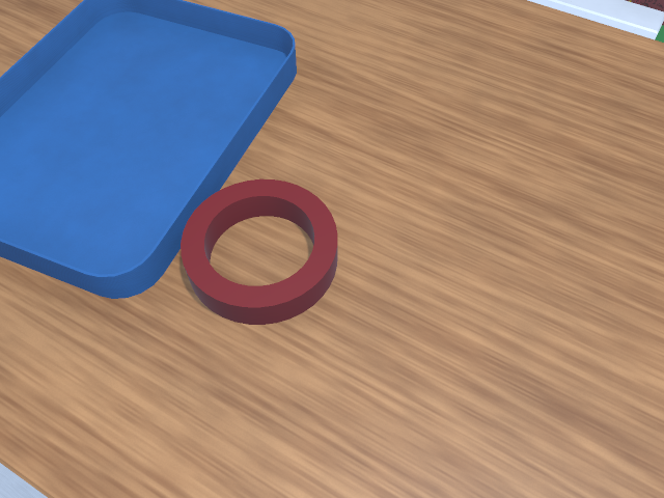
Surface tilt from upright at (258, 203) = 0 degrees
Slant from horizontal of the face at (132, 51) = 0 degrees
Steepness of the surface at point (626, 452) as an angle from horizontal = 0 degrees
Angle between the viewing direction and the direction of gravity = 34 degrees
